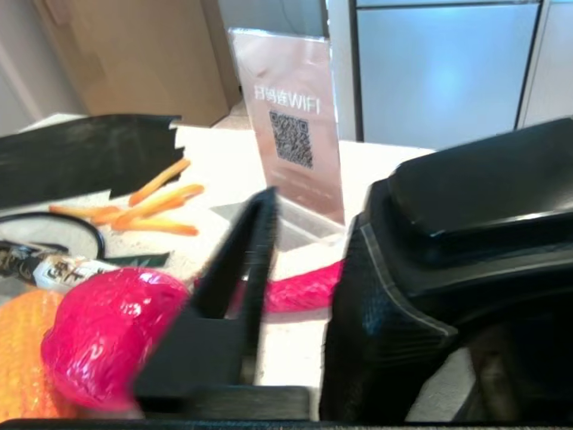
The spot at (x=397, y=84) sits 1.5 m from the camera.
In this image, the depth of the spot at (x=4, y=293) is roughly 0.3 m.
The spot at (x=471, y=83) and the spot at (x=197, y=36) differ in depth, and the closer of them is the spot at (x=471, y=83).
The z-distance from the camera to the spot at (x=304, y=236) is 0.3 m.
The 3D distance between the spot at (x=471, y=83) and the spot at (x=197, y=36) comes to 1.8 m.
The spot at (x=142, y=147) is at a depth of 0.5 m.
